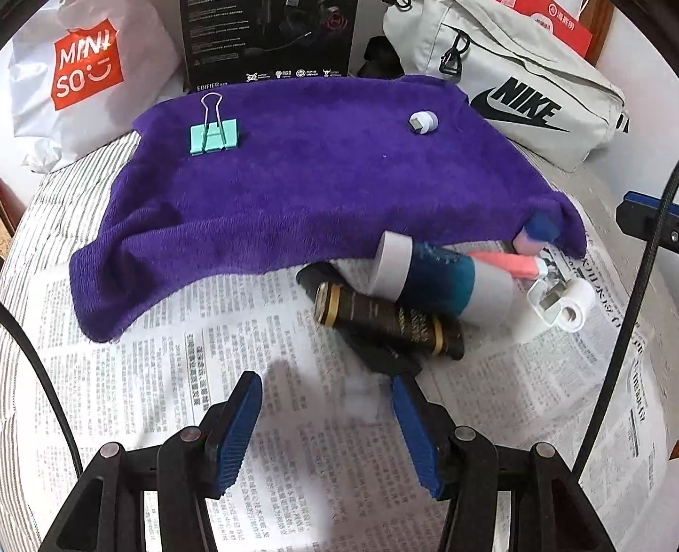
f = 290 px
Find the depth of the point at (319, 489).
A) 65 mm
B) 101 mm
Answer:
B
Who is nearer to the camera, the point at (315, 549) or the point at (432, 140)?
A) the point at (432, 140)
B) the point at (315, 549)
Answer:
B
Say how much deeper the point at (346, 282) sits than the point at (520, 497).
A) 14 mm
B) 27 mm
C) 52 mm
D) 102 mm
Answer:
D
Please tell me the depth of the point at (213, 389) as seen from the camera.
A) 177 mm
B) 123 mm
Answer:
B
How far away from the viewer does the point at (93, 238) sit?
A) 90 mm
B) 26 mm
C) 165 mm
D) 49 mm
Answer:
C
